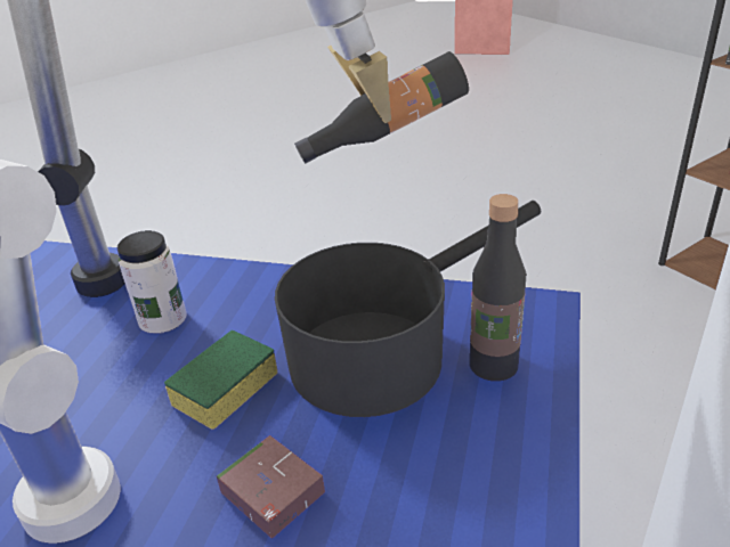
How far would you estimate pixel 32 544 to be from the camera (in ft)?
2.22

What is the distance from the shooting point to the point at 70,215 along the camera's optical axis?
37.54 inches

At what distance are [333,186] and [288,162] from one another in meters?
0.31

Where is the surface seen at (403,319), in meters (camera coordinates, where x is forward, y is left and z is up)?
(0.925, -0.052, -0.062)

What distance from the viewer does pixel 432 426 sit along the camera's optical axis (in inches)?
30.32

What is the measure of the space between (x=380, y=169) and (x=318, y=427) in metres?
2.08

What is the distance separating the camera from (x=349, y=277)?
2.982ft

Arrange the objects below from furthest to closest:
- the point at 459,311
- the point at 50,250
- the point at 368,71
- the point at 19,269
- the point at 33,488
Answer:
the point at 50,250, the point at 459,311, the point at 368,71, the point at 33,488, the point at 19,269

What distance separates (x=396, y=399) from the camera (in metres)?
0.78

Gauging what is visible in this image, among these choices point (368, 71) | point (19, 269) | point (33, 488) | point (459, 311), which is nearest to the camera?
point (19, 269)

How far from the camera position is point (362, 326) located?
3.012ft

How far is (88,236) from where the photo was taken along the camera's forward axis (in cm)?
97.7

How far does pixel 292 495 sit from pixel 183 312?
0.37 meters

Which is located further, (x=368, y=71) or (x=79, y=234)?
(x=79, y=234)

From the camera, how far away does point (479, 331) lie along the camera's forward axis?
2.597 ft

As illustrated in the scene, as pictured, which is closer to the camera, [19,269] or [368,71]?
[19,269]

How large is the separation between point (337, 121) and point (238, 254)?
149.8 centimetres

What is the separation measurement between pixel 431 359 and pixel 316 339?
145 millimetres

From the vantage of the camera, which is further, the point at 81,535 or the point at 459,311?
the point at 459,311

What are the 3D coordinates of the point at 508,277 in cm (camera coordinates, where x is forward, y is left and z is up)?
(74.1, -15.5, -0.4)

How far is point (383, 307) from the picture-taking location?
93.3 cm

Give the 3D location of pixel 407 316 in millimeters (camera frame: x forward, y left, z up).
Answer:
(921, -58, -58)

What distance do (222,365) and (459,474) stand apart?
0.999ft
